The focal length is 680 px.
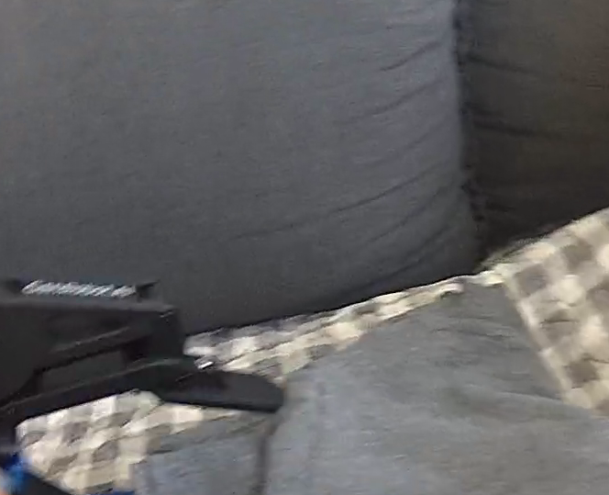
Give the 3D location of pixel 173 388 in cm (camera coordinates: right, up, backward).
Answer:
(-4.7, -4.9, -23.4)

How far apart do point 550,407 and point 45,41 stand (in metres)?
0.368

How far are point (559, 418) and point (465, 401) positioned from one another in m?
0.043

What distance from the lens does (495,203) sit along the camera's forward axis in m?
0.489

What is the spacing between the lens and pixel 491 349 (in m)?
0.313

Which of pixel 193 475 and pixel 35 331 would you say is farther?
pixel 193 475

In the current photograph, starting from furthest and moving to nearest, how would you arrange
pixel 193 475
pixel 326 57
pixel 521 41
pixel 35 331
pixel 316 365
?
pixel 521 41
pixel 326 57
pixel 316 365
pixel 193 475
pixel 35 331

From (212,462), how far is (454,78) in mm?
305

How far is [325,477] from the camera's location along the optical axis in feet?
0.794

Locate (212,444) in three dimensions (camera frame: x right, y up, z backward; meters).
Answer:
(-0.041, -0.084, -0.284)

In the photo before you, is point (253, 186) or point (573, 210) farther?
point (573, 210)

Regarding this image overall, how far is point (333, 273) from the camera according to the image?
0.420m

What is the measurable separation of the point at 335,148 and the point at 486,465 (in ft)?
0.738

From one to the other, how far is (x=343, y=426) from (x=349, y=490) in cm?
4.1

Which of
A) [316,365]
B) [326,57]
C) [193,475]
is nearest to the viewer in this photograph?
[193,475]

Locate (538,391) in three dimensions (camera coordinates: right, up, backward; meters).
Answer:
(0.103, -0.062, -0.284)

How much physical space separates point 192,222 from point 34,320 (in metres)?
0.214

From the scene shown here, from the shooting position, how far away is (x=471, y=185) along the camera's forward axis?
481 millimetres

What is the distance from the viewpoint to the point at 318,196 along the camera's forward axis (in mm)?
409

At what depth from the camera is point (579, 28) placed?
436 mm

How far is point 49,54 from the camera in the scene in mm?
407

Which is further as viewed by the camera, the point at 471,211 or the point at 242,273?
the point at 471,211

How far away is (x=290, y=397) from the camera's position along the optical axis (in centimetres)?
29.2
